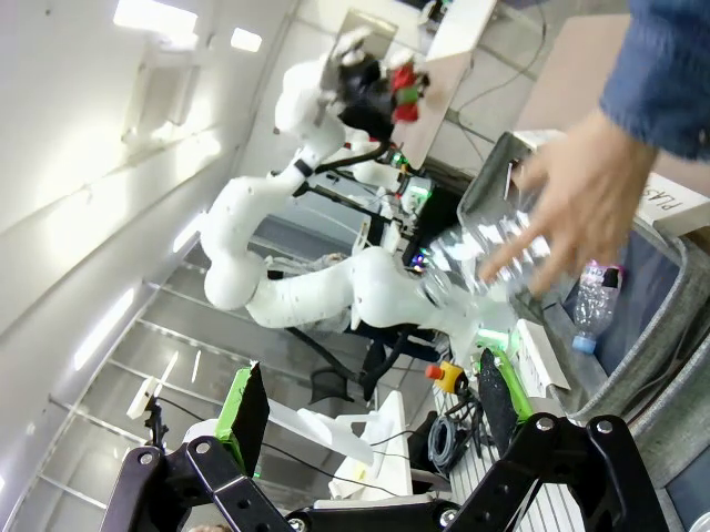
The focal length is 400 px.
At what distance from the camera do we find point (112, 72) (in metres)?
1.812

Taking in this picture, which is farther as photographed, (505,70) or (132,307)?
(132,307)

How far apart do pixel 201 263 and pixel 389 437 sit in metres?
3.584

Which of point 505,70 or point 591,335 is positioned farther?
point 505,70

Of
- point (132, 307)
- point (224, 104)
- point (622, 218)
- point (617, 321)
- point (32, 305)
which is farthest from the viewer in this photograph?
point (224, 104)

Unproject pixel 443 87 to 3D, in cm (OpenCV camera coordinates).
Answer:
(45.2, -95.8, 189.6)

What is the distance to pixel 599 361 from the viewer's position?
1.485 feet

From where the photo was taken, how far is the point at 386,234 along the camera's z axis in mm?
2080

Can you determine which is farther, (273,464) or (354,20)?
(354,20)

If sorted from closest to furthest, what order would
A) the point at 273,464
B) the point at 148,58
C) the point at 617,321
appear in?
the point at 617,321, the point at 148,58, the point at 273,464

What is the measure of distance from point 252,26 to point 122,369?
11.269 ft

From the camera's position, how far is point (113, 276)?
2.797 m

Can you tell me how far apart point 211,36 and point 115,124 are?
129.5 centimetres

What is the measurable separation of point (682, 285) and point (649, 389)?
0.418 ft

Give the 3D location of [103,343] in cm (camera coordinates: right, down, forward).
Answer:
(-197.7, 54.7, 273.1)

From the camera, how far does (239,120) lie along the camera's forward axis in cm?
442.5

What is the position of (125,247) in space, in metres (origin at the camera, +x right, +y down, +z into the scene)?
(-1.832, -0.207, 2.881)

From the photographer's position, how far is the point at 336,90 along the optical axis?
2.455 feet

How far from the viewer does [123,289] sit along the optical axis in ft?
9.938

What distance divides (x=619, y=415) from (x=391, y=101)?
617 millimetres

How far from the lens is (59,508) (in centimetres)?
169.9

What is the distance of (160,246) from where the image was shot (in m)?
3.570

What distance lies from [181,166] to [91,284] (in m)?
1.378
